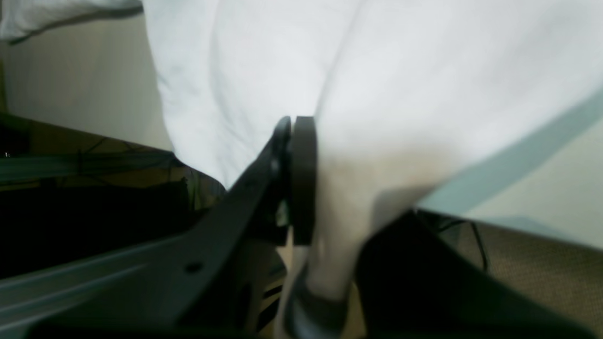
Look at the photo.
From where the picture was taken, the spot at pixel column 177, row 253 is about 6.3 cm away.
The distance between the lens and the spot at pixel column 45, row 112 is 28.3 cm.
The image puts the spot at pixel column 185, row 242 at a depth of 6.6 cm.
